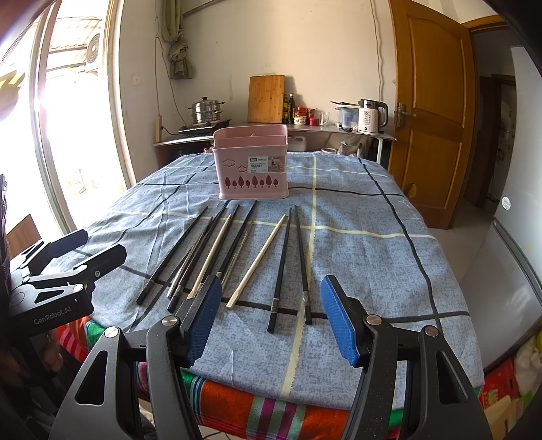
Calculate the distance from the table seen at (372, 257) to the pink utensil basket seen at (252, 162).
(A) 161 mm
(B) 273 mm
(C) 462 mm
(B) 273 mm
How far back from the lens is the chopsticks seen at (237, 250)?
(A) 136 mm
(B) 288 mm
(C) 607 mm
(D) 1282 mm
(B) 288 mm
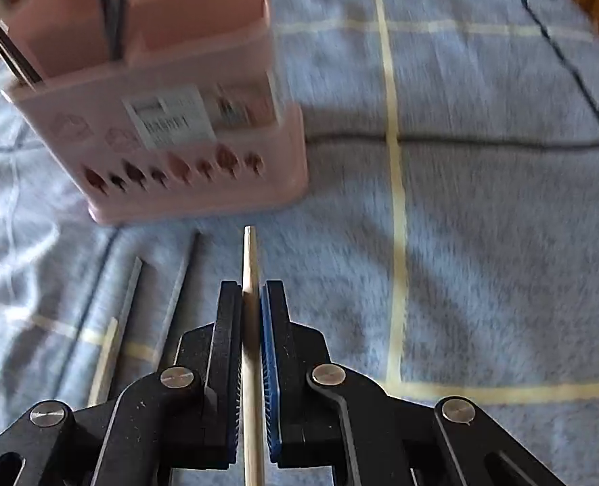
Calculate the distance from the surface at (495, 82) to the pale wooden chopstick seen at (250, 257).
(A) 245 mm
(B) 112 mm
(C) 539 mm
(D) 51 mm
(A) 245 mm
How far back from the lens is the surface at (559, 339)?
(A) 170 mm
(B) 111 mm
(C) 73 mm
(A) 170 mm
